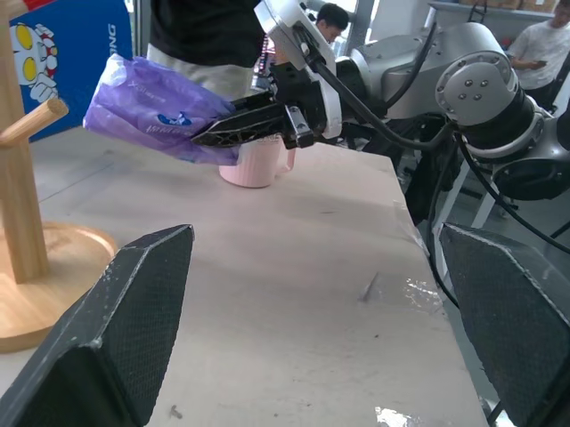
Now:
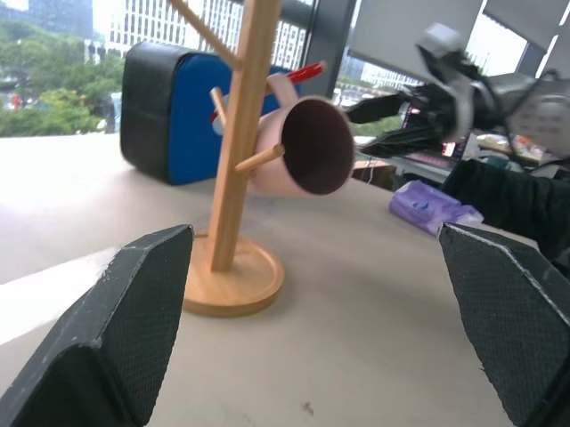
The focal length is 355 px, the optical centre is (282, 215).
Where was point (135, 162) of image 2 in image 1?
out of view
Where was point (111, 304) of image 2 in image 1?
on the gripper
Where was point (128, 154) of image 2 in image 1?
out of view
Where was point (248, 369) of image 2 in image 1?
hidden
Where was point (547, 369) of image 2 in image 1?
on the gripper
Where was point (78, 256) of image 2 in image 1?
out of view
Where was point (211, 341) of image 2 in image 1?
hidden
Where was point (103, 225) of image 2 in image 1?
out of view
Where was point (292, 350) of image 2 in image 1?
hidden
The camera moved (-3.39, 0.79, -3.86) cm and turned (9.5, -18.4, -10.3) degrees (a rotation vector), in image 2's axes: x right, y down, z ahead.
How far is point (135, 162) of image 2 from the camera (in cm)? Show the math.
In image 1: out of view, so can't triangulate
Estimated depth ≈ 51.5 cm
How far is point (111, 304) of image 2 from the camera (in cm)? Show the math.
In image 1: it moves with the camera, so can't triangulate
Estimated depth ≈ 6.1 cm
